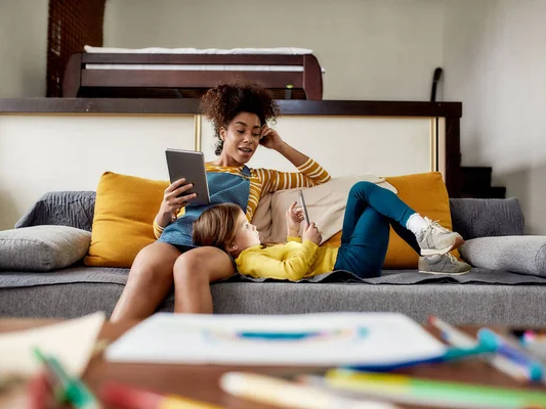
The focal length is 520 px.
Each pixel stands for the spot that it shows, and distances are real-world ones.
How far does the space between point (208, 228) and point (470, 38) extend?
3.72 meters

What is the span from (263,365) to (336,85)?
5.19 m

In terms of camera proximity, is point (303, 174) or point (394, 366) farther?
point (303, 174)

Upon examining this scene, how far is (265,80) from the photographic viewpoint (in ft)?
10.5

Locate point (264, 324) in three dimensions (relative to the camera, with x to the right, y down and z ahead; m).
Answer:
(-0.01, 0.13, 0.54)

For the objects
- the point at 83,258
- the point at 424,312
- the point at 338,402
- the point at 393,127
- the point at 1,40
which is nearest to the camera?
the point at 338,402

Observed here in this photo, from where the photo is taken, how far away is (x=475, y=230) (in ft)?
6.96

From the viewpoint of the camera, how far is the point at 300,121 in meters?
2.67

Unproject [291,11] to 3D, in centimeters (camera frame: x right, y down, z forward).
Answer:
(19, -201, 538)

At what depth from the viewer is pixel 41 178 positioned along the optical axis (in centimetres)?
265

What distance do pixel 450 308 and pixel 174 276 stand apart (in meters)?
0.76

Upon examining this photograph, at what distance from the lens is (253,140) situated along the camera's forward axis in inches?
79.4

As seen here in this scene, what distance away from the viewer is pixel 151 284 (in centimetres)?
139

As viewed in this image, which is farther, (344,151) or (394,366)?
(344,151)

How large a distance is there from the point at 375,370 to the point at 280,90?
306cm

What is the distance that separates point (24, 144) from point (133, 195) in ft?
3.32

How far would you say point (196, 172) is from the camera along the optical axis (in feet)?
5.58

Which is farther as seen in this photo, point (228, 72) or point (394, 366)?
point (228, 72)

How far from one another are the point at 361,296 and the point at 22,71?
3.08m

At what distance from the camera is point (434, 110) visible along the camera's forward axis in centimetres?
261

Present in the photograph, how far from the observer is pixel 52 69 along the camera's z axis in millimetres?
3981

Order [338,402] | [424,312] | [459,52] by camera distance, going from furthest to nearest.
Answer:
[459,52], [424,312], [338,402]

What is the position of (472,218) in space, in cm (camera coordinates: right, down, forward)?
(83, 6, 214)
